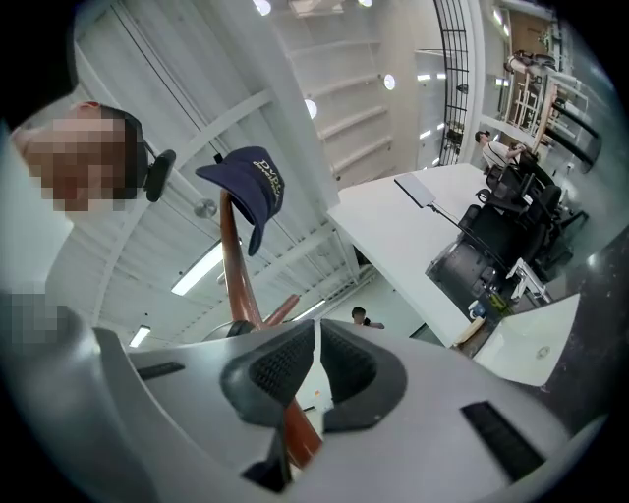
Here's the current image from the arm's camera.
### Could you estimate how far point 317,180 is from the camera? Report lengths in centimeters. Reply in plain English.
The depth is 165 cm.

### Looking at this photo, what's the depth of point 316,279? Report lengths in centimeters. Reply in plain English.
Looks like 392 cm.

### depth check: point 367,250 vs point 377,148, which is farther
Reply in plain English.
Point 377,148 is the more distant one.

